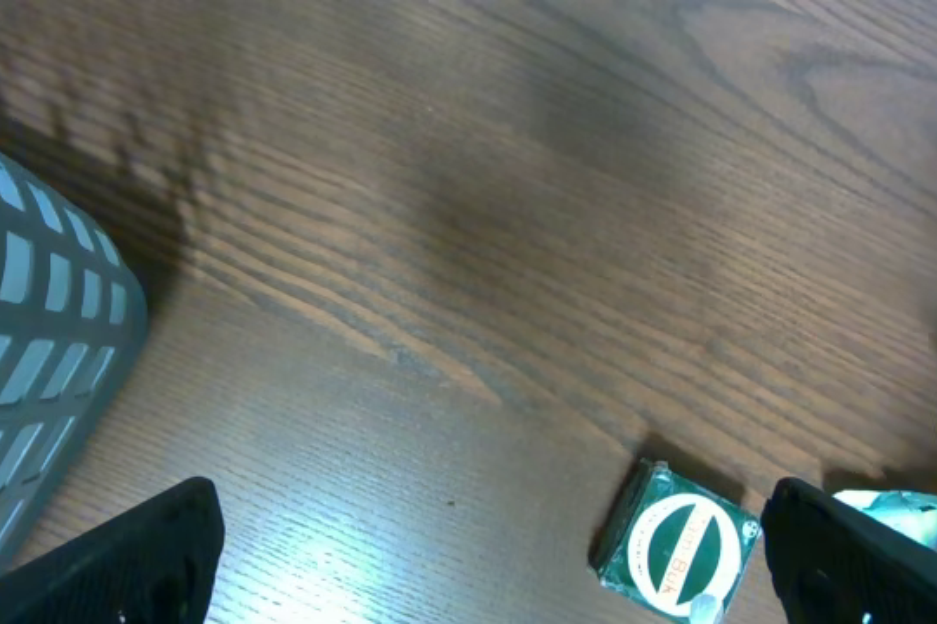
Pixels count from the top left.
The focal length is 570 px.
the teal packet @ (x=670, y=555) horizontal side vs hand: Right.
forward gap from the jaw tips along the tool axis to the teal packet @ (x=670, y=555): 118 mm.
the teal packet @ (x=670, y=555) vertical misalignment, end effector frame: Down 149 mm.
